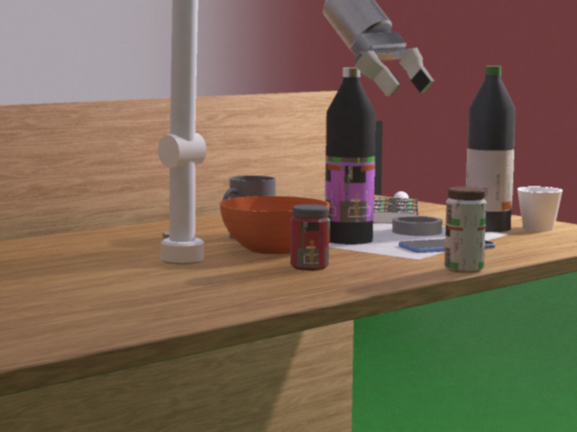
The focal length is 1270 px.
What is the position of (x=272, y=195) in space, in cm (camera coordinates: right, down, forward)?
(-2.9, -3.7, 229.5)

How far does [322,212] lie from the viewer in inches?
79.03

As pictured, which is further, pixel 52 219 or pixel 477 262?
pixel 52 219

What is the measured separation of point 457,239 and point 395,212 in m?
0.50

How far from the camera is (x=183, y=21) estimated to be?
2.00 m

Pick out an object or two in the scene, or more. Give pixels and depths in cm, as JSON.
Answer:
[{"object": "bottle", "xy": [350, 162], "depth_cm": 223.2}]

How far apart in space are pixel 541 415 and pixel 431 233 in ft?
5.88

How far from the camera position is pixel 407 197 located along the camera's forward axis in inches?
106.88

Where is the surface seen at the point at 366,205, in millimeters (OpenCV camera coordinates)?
(138, -18, 2254)

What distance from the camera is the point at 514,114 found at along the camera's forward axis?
239.4 centimetres

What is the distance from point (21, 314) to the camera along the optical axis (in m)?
1.70

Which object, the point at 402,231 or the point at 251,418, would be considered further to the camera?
the point at 251,418

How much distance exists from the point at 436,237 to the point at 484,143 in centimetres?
20.2

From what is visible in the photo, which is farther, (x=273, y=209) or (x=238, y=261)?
(x=273, y=209)

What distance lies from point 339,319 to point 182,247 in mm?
366

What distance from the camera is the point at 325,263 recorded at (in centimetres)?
202.4

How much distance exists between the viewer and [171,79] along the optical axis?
6.667ft

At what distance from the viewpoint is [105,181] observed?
8.132 feet
